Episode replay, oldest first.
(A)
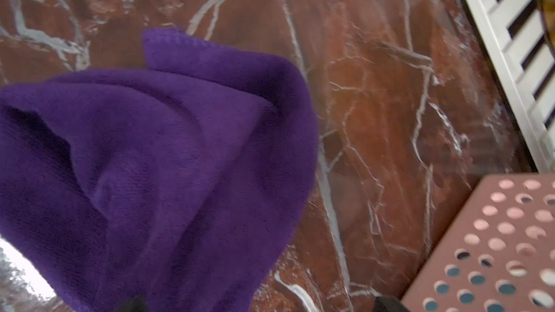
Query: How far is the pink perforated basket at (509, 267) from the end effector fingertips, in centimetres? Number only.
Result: 17.2
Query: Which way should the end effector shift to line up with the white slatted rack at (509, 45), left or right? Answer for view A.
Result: right
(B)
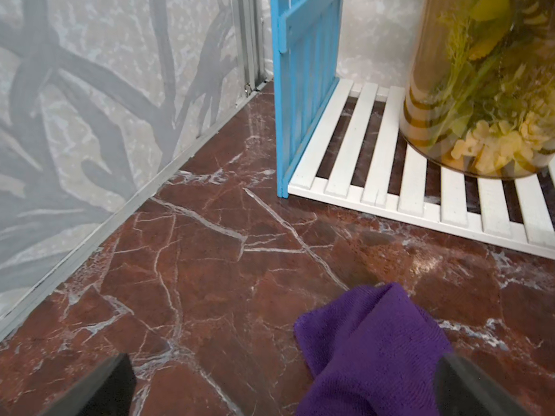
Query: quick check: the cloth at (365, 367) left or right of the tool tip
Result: right
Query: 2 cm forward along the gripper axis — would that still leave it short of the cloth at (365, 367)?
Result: Yes.
